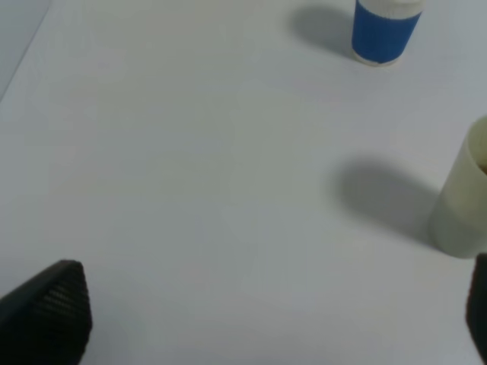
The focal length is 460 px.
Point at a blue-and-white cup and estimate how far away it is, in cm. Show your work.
Pixel: (384, 23)
Endpoints: (353, 33), (412, 33)
Size in pixels = 412 - 353 = 59 px
Physical size ~ 5.6 cm
Distance = focal length * physical size / size in pixels = 460 * 5.6 / 59 = 43.7 cm
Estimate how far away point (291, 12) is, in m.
0.56
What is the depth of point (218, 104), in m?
0.46
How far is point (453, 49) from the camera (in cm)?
50.6
